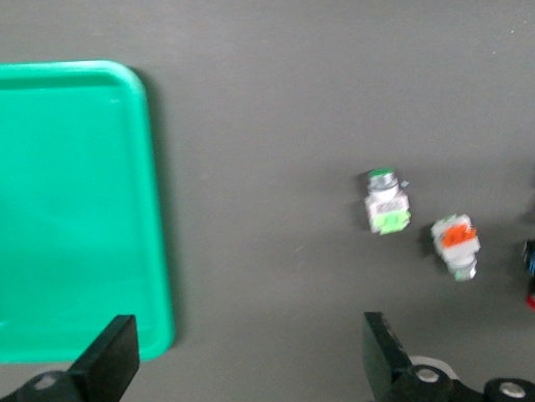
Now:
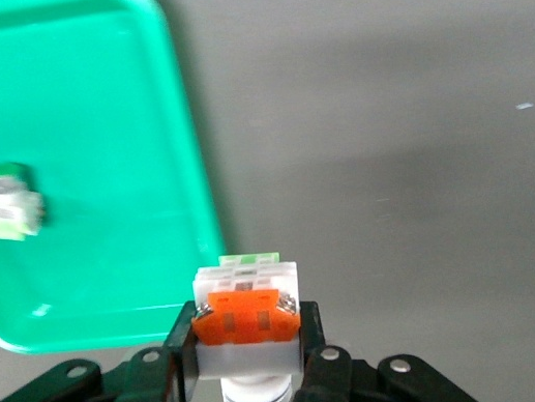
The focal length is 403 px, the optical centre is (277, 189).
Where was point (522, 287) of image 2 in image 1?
[416, 337]
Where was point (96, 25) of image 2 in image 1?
[95, 94]
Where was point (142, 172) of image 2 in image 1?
[110, 206]
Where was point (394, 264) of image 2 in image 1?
[309, 306]
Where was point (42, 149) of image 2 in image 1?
[35, 180]
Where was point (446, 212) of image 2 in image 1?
[350, 263]
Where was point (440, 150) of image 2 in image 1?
[343, 211]
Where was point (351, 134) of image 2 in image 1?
[275, 192]
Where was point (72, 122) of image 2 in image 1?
[63, 162]
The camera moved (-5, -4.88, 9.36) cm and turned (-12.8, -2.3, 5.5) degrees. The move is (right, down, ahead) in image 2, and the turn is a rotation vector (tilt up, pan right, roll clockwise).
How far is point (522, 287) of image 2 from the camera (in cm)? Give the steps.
Match in image 1: (416, 337)
Lens distortion: small
Corrected for the turn = (416, 337) rotated by (12.8, 2.3, -5.5) degrees = (436, 229)
Parallax in x = 436 − 522 = -86 px
Pixels from centre = 436 − 277 = 159 px
Depth = (focal length × move right − pixels from centre × move ahead) ÷ parallax = (403 × (-5) − 159 × 9.36) ÷ (-86) = (-2015 − 1488.24) ÷ (-86) = -3503.24 ÷ (-86) = 40.7 cm
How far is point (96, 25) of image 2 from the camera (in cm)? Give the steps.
Match in image 1: (95, 94)
Lens distortion: small
Corrected for the turn = (95, 94) rotated by (12.8, 2.3, -5.5) degrees = (88, 14)
Parallax in y = 14 − 25 = -11 px
Pixels from centre = 14 − 189 = -175 px
Depth = (focal length × move down − pixels from centre × move ahead) ÷ parallax = (403 × (-4.88) − (-175) × 9.36) ÷ (-11) = (-1966.64 − (-1638)) ÷ (-11) = -328.64 ÷ (-11) = 29.9 cm
